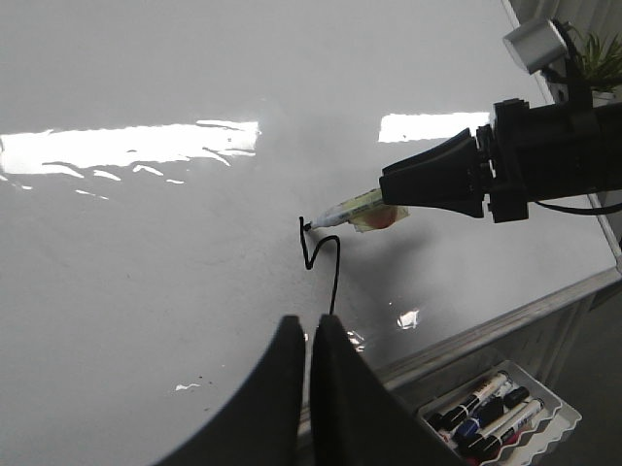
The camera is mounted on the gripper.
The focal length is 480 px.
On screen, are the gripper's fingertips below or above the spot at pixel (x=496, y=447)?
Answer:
above
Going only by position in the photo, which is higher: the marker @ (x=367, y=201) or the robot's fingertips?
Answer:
the marker @ (x=367, y=201)
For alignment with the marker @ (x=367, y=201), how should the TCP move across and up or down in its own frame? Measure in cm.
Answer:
right 4.6 cm and down 4.6 cm
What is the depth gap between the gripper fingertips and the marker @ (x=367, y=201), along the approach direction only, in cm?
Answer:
24.3 cm
